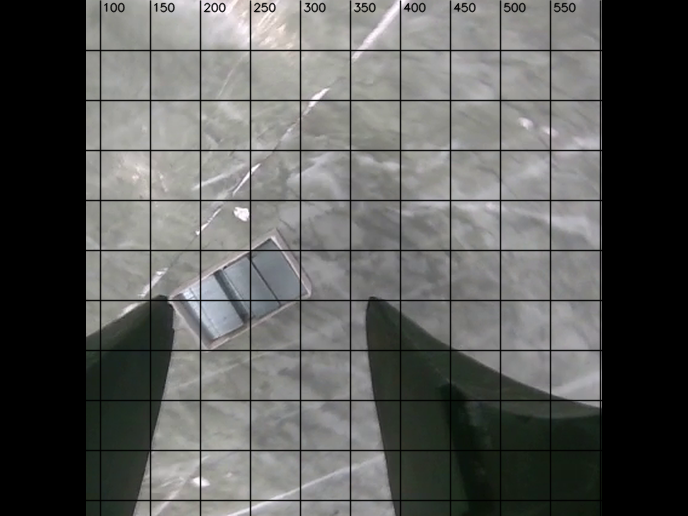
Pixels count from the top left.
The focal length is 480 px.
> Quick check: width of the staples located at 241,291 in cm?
3.2
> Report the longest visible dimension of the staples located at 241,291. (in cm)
5.6
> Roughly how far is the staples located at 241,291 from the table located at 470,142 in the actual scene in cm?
11.4
